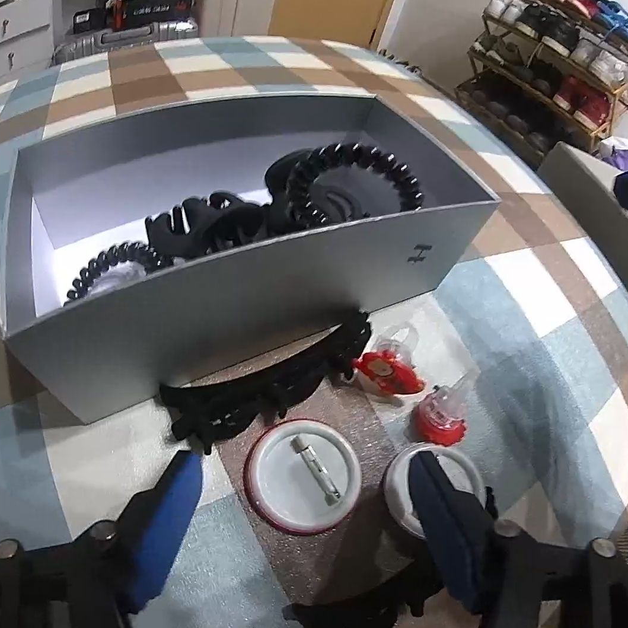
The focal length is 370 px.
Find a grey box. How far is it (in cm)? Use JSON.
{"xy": [197, 318], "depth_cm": 10.1}
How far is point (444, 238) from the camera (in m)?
0.14
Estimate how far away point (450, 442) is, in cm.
14.2
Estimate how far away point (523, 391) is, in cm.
16.9
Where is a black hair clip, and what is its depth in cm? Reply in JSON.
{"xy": [216, 411], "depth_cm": 12.4}
